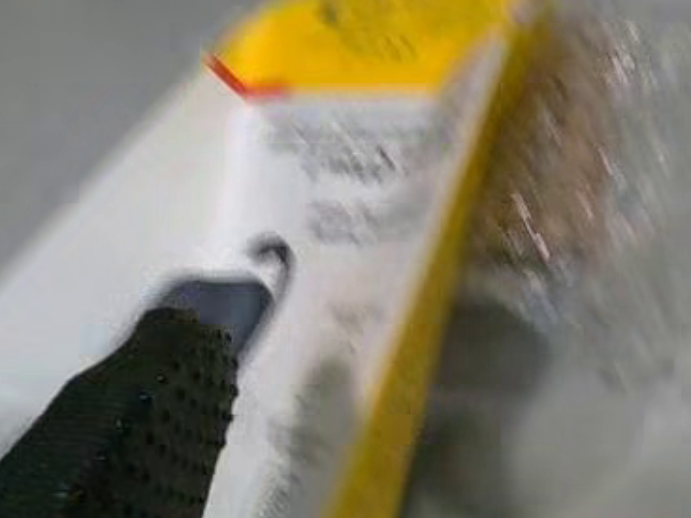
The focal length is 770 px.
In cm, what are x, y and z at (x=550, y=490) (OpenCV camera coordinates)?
(3.8, 4.3, 13.8)

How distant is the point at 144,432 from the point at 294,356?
0.072 meters

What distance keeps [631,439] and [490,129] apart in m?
0.065

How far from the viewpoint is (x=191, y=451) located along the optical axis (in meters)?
0.084

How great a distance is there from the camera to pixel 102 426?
73mm

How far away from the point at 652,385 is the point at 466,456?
4.0 cm

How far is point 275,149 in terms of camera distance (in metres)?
0.192

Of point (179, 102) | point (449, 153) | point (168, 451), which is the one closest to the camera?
point (168, 451)

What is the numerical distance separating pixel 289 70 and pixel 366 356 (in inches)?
3.80

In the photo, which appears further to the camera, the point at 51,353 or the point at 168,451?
the point at 51,353

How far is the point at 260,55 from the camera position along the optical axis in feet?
0.676

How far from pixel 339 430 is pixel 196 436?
0.150 feet

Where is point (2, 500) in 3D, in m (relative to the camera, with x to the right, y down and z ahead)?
(-0.028, 0.020, 0.067)

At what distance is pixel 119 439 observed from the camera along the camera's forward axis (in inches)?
2.83

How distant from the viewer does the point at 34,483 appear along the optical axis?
0.068 meters

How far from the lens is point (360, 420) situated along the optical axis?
0.403 ft

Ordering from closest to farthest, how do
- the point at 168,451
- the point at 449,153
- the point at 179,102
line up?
1. the point at 168,451
2. the point at 449,153
3. the point at 179,102

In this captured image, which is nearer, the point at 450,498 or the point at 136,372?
the point at 136,372

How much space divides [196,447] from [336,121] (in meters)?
0.116

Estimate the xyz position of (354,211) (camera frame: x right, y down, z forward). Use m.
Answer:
(0.002, -0.010, 0.166)

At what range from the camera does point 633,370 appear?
147mm

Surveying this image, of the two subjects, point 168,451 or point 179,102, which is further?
point 179,102

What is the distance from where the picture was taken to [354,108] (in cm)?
18.6
